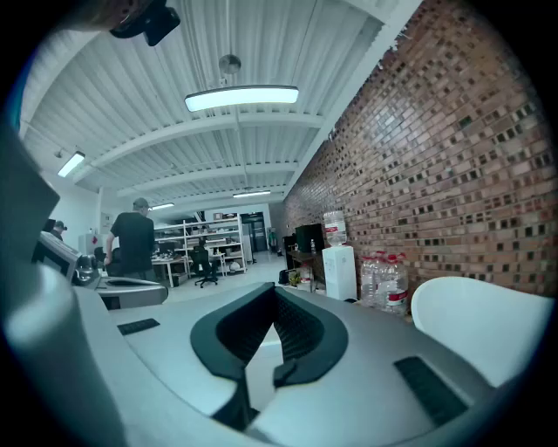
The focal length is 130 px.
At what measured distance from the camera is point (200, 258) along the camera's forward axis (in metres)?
2.98

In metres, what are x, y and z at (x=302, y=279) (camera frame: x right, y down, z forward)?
(0.502, 1.191, 2.358)

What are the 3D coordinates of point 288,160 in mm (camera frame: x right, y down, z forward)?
(291, -1476, 3212)

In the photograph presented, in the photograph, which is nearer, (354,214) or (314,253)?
(354,214)

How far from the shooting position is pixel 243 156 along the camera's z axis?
2481 mm

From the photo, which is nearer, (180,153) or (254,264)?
(180,153)

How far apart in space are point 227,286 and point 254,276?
0.97m

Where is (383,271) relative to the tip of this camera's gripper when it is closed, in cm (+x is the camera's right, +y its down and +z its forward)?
(86.6, 37.8, 74.3)

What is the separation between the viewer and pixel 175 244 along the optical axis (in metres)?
3.87

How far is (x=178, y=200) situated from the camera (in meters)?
4.20

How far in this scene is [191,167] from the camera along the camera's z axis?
8.859 ft

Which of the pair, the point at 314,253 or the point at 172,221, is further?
the point at 172,221

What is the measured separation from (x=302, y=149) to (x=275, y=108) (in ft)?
4.21

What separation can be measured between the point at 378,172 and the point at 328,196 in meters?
1.02

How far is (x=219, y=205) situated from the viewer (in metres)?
4.62

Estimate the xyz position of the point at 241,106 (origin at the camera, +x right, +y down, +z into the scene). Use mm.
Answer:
(-514, -1596, 1532)

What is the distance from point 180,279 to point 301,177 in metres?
4.48

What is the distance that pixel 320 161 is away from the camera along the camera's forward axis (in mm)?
2107

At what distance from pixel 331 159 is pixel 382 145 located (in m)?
0.89

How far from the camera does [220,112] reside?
152.3cm

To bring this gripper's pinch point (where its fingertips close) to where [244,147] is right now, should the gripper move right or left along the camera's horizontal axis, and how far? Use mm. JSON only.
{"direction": "left", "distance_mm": 655}

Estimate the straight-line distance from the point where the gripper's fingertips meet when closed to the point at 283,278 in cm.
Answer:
304.1

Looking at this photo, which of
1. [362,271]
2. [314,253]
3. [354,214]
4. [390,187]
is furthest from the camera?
[314,253]

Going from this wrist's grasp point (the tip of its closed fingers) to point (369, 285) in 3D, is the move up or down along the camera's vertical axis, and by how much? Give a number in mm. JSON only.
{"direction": "down", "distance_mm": 602}

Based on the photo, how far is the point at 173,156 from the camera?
2.16 meters

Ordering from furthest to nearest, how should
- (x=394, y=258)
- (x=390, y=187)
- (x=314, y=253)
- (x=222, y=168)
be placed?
(x=222, y=168)
(x=314, y=253)
(x=390, y=187)
(x=394, y=258)

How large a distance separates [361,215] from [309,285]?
1658 millimetres
